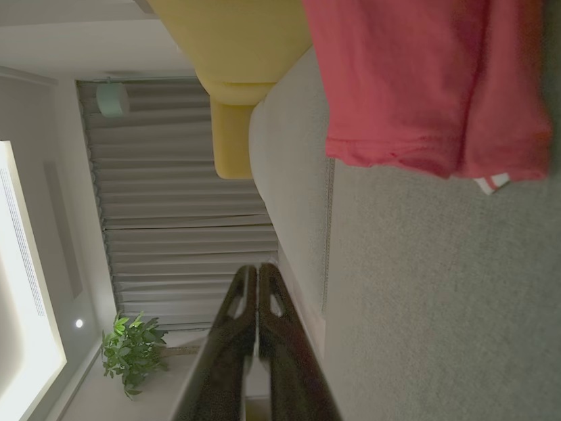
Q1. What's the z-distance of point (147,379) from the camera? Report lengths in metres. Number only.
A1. 3.23

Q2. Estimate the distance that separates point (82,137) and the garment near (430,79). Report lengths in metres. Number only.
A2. 3.99

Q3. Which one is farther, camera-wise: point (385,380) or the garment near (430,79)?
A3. point (385,380)

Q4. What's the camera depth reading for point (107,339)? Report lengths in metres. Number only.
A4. 3.37

